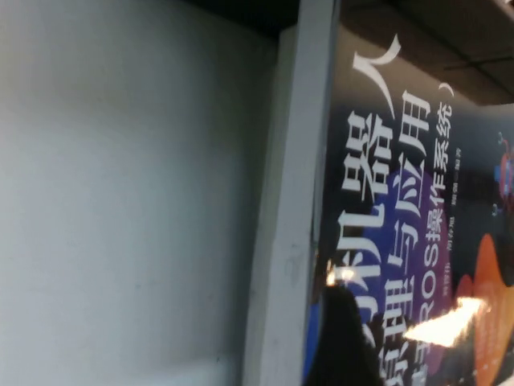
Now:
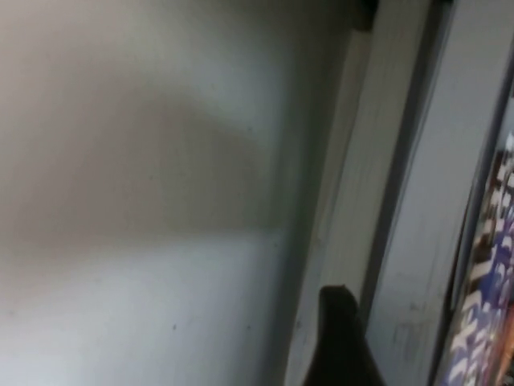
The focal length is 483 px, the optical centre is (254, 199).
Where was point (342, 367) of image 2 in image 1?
on the gripper
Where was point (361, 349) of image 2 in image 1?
on the gripper
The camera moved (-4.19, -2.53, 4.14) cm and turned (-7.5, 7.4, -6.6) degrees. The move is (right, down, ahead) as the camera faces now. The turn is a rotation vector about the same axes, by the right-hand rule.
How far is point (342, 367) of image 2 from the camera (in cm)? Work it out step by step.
In image 1: it moves with the camera, so can't triangulate
Depth ≈ 7.7 cm
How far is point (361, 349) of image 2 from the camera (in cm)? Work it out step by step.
In image 1: it moves with the camera, so can't triangulate
Depth ≈ 8.3 cm
